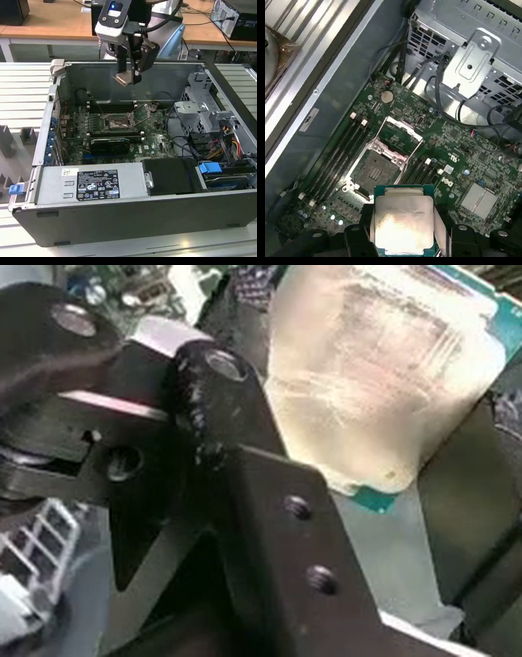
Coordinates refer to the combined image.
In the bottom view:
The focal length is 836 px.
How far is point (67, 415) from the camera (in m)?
0.10
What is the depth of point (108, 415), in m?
0.10
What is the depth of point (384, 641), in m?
0.08
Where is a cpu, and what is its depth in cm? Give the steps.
Location: (387, 356)
Edges: (270, 304), (463, 415)
Span in the image = √((463 − 270)² + (415 − 304)²) = 223 px
True span ≈ 4.1 cm
Distance from the camera = focal length × true span / span in the image = 836 × 4.1 / 223 = 15.4 cm
